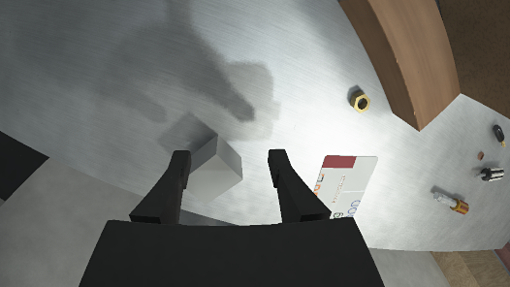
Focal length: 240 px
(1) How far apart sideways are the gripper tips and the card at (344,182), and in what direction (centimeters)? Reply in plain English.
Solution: Seen from the wrist camera, the card at (344,182) is offset from the fingertips by 10.0 centimeters right.
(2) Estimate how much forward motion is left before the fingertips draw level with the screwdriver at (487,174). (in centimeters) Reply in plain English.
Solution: In the gripper's forward direction, the gap from the tips to the screwdriver at (487,174) measures 0.8 centimeters.
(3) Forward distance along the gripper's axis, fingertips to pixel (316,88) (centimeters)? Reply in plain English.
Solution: Along the gripper's pointing direction, pixel (316,88) lies ahead of the fingertips by 2.8 centimeters.
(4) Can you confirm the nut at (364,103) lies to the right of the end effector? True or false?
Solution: True.
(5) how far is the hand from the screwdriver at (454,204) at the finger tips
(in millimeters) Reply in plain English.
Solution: From the end effector fingertips to the screwdriver at (454,204) it is 297 millimeters.
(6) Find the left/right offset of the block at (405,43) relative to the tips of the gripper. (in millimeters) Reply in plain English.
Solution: The left/right displacement of the block at (405,43) relative to the tool tip is 99 millimeters right.
